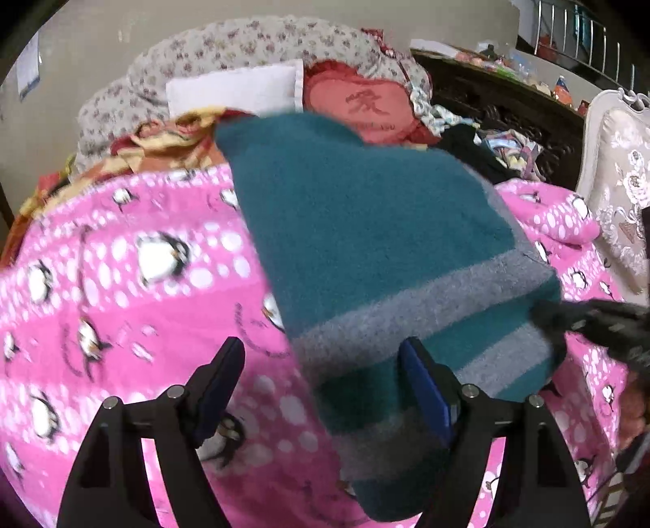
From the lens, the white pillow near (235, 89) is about fifty centimetres away.
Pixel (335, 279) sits thirteen centimetres from the camera.
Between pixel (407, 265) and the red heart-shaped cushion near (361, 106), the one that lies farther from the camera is the red heart-shaped cushion near (361, 106).
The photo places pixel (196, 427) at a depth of six centimetres.
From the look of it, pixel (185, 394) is seven centimetres from the camera.
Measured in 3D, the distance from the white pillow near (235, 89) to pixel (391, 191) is sixty-three centimetres.
